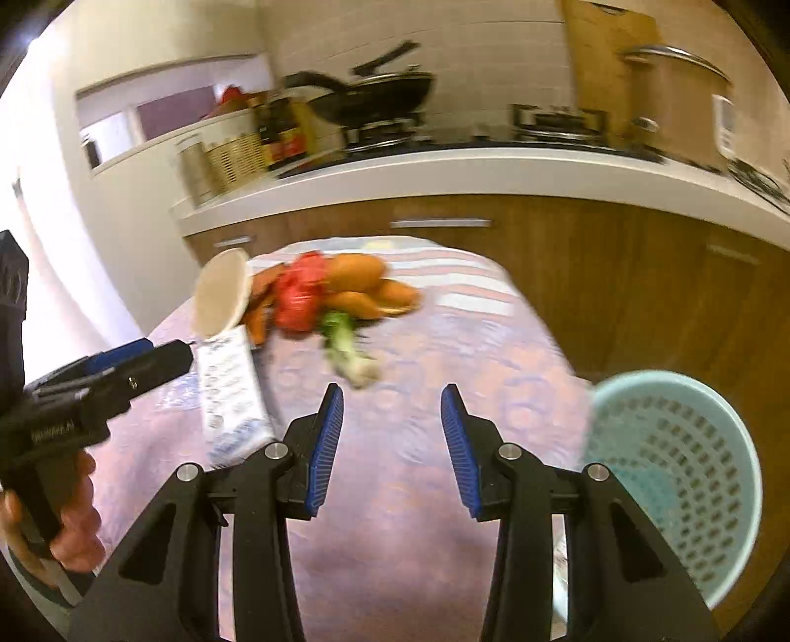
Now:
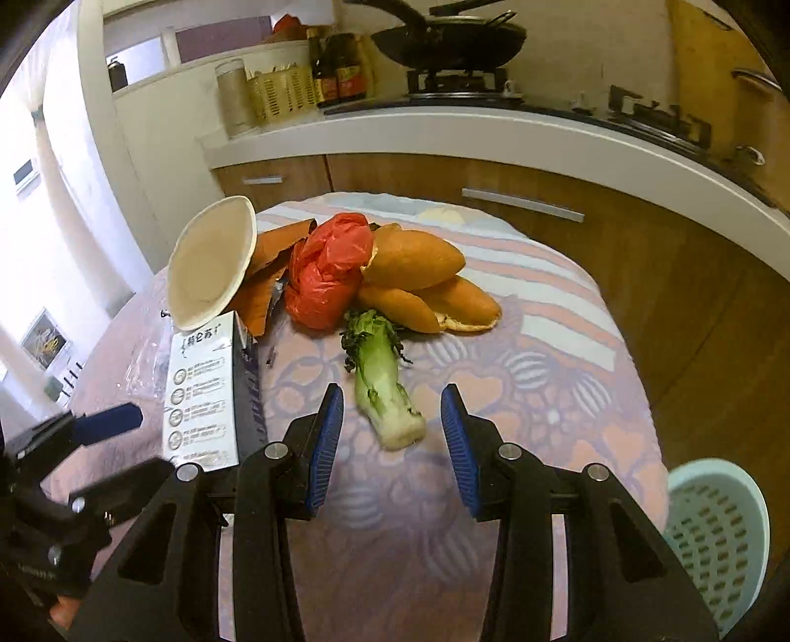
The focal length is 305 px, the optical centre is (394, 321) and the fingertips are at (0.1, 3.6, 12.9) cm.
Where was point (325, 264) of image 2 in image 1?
[299, 285]
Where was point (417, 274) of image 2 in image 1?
[362, 281]
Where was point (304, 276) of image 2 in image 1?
[286, 296]
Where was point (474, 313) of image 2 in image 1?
[402, 299]
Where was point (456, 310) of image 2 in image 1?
[390, 300]
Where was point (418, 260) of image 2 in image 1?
[361, 273]
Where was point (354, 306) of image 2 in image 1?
[322, 311]
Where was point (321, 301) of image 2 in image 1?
[301, 309]
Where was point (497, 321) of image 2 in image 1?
[419, 302]
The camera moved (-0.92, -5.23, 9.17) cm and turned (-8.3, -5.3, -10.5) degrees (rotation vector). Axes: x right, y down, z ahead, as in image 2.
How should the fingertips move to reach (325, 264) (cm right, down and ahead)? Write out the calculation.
Match in image 1: (299, 285)
Lens distortion: small
Corrected for the turn = (299, 285) rotated by (8.3, 5.3, 10.5) degrees = (339, 226)
Shift in y = 226 - 264 = -38 px
Pixels from centre = 226 - 321 = -95 px
Depth = (focal length × move down - pixels from centre × move ahead) / shift = (305 × (-5.23) - (-95) × 9.17) / (-38) = (-1595.15 - (-871.15)) / (-38) = -724 / (-38) = 19.1 cm
Right of the camera ≈ -4.5 cm
Down from the camera ≈ -3.7 cm
From the fingertips = (right, down, depth) - fingertips = (-4.5, -3.7, 19.1) - (0.1, 3.6, 12.9) = (-4.6, -7.3, 6.2) cm
Is that point where the fingertips would close? no
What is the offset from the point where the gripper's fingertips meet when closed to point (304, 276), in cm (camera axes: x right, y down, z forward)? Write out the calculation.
Match in image 1: (286, 296)
Lens distortion: small
Corrected for the turn = (286, 296) rotated by (8.3, 5.3, 10.5) degrees = (325, 235)
Shift in y = 235 - 276 = -41 px
Pixels from centre = 235 - 321 = -86 px
Depth = (focal length × move down - pixels from centre × move ahead) / shift = (305 × (-5.23) - (-86) × 9.17) / (-41) = (-1595.15 - (-788.62)) / (-41) = -806.53 / (-41) = 19.7 cm
Right of the camera ≈ -6.0 cm
Down from the camera ≈ -3.0 cm
From the fingertips = (right, down, depth) - fingertips = (-6.0, -3.0, 19.7) - (0.1, 3.6, 12.9) = (-6.1, -6.6, 6.8) cm
Is that point where the fingertips would close? no
